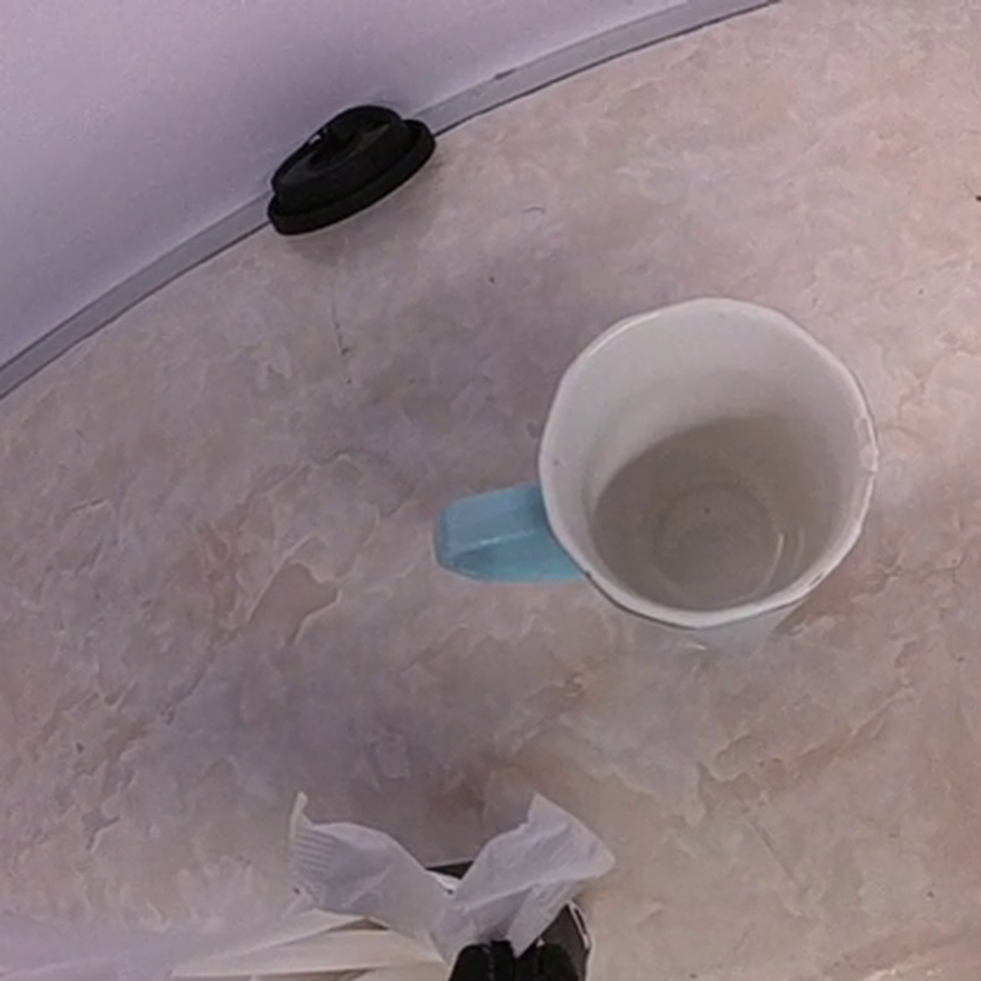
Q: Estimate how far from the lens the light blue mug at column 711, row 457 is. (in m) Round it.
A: roughly 0.27 m
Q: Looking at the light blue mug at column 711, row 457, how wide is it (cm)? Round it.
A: roughly 8 cm
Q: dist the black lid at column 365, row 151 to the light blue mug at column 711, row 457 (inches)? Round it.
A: roughly 9 in
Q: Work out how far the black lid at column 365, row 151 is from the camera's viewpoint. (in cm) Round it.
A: roughly 35 cm
